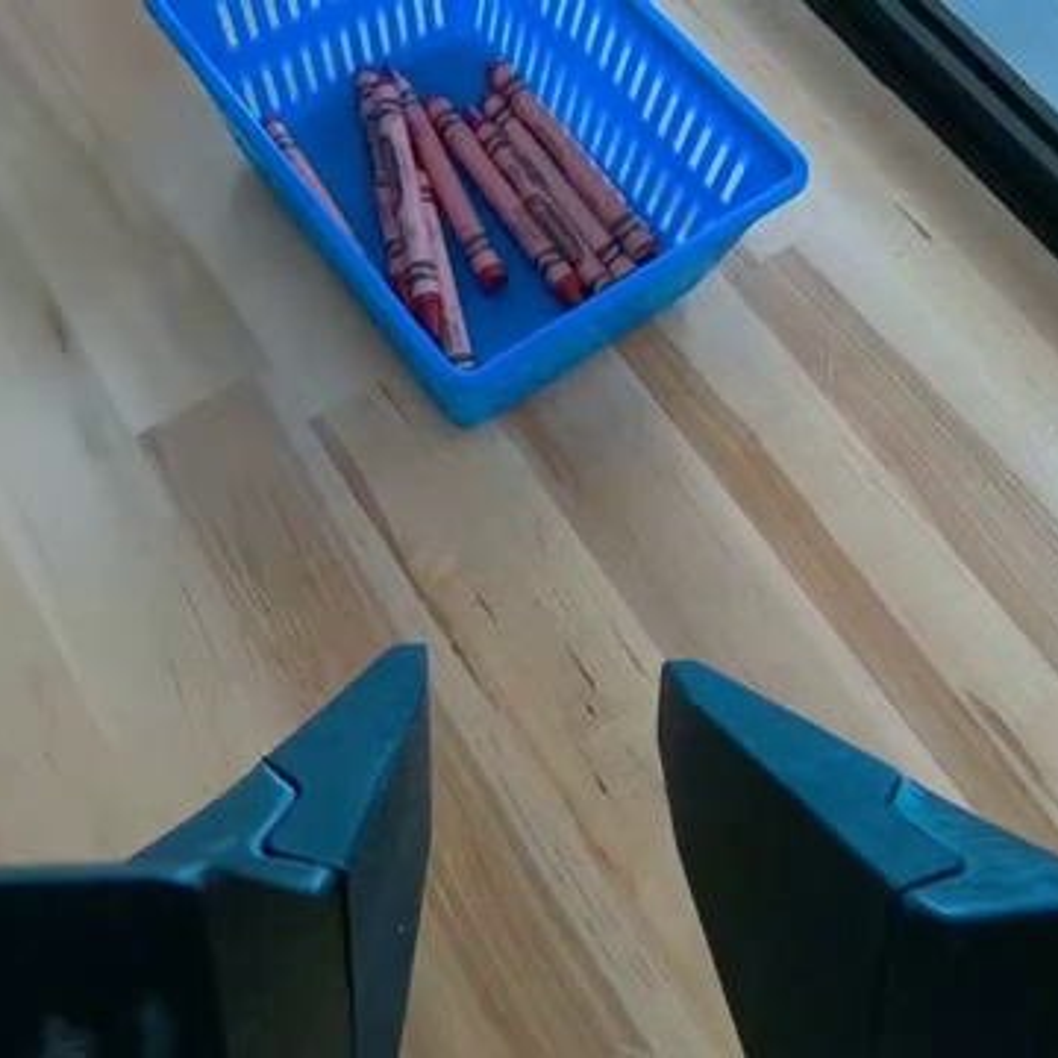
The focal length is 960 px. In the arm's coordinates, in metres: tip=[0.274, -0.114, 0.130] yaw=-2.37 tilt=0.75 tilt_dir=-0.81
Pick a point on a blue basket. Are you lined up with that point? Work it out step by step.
Blue basket: at (715, 180)
Where the gripper would land, going straight down: (518, 816)
Gap right in the image ~ 0.056 m
Gap up in the image ~ 0.169 m
Image right, in the arm's axes = (cos(yaw), sin(yaw)) = (cos(-2.37), sin(-2.37)) = (-0.717, -0.697)
Image up, in the arm's axes = (-sin(yaw), cos(yaw)) = (0.697, -0.717)
Move = gap right * image right + gap up * image up = 0.056 * (-0.717, -0.697) + 0.169 * (0.697, -0.717) = (0.078, -0.160) m
Target = tip + move = (0.274, -0.114) + (0.078, -0.160) = (0.352, -0.274) m
Distance to move = sqrt(0.078**2 + (-0.160)**2) = 0.178 m
Lined up (within 0.02 m)? 0.178 >= 0.02, so no
